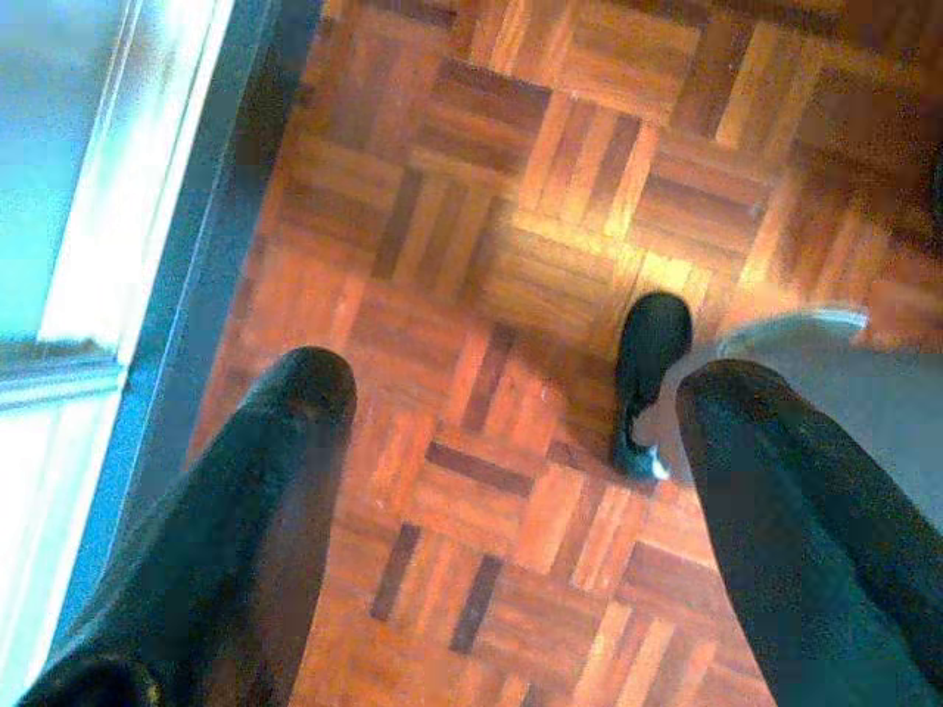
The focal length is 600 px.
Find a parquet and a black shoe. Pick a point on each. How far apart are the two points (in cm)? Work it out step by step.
Parquet: pixel (503, 168), depth ≈ 64.1 cm
Black shoe: pixel (659, 330), depth ≈ 61.2 cm
Offset in the image plane ≈ 23.8 cm
Depth offset = 64.1 − 61.2 = 2.9 cm
Straight-line distance = √(offset in the image plane² + depth offset²) = √(23.8² + 2.9²) = 24.0 cm
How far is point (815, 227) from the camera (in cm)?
60.6
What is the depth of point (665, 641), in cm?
65.5
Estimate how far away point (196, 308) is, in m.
0.641
